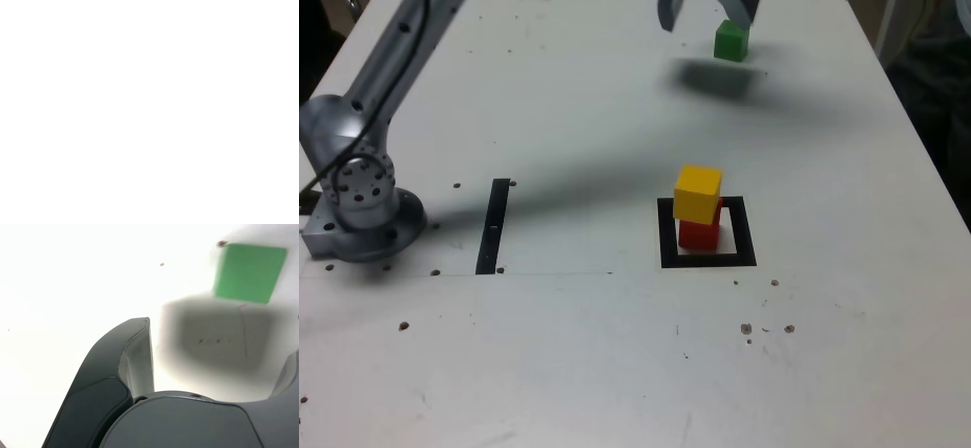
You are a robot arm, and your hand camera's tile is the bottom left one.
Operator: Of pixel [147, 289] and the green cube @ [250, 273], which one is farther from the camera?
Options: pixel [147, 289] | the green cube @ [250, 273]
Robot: pixel [147, 289]
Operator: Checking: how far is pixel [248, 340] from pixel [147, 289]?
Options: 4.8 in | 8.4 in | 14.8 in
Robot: 4.8 in
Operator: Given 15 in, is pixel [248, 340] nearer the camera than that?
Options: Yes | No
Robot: Yes
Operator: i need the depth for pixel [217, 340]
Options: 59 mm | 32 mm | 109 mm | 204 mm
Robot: 204 mm
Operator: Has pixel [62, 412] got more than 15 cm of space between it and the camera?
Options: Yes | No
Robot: No
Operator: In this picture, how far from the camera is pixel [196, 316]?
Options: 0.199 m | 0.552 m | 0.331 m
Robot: 0.199 m
